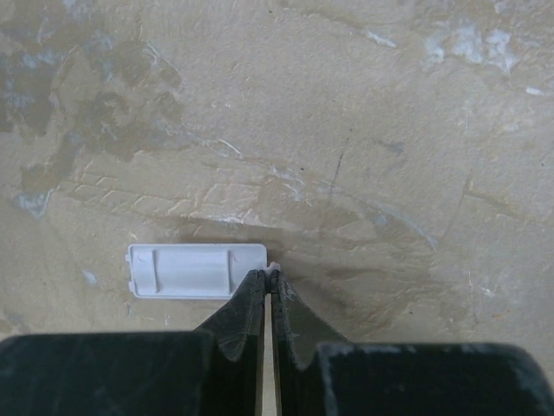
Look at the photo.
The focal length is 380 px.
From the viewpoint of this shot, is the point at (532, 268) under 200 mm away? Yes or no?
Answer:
yes
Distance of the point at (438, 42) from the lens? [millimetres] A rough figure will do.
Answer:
around 130 mm
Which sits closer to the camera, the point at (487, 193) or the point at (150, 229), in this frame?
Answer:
the point at (487, 193)
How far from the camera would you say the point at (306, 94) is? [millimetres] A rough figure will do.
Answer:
around 144 mm
